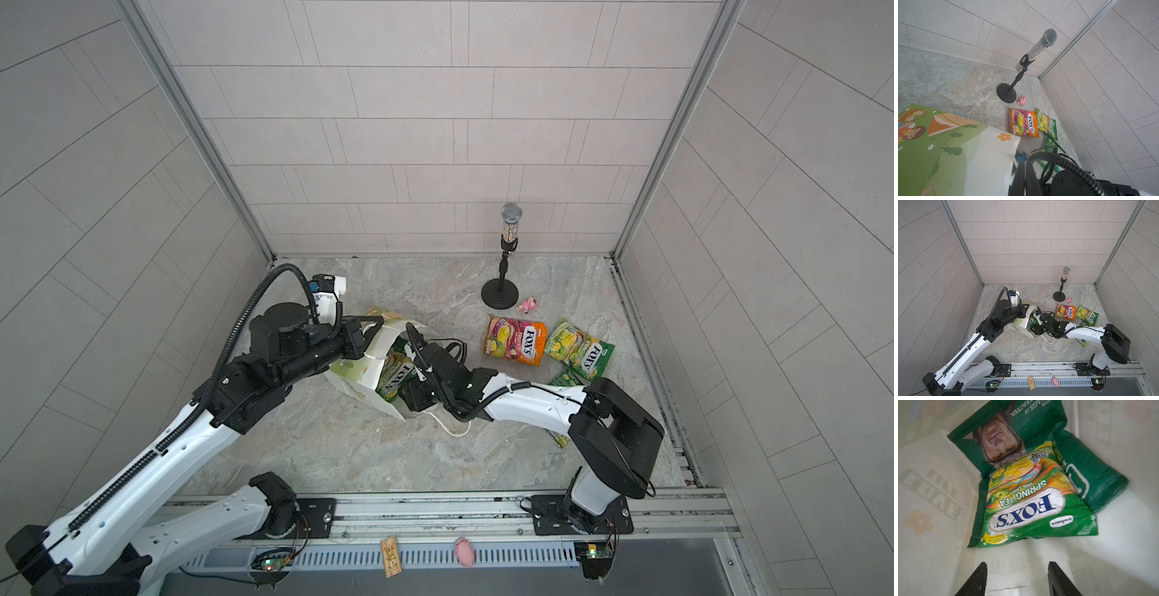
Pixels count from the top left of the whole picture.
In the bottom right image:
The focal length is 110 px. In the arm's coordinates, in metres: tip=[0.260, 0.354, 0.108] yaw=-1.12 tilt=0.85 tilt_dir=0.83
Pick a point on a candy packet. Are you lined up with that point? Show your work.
Candy packet: pixel (1029, 508)
Where the gripper would land if lowered vertically: (1028, 561)
Error right in the image ≈ 0.006 m
Error up in the image ≈ 0.055 m
Image right, in the arm's axes = (cos(yaw), sin(yaw)) = (cos(-1.12), sin(-1.12)) = (0.436, -0.900)
Image up, in the arm's axes = (-sin(yaw), cos(yaw)) = (0.900, 0.436)
Move = error right · image right + error up · image up = 0.006 · (0.436, -0.900) + 0.055 · (0.900, 0.436) = (0.052, 0.019) m
New position = tip + move = (0.260, 0.354) + (0.052, 0.019) = (0.312, 0.373) m
Distance to move = √(0.052² + 0.019²) = 0.055 m
Lined up (within 0.02 m)? 0.055 ≥ 0.02, so no
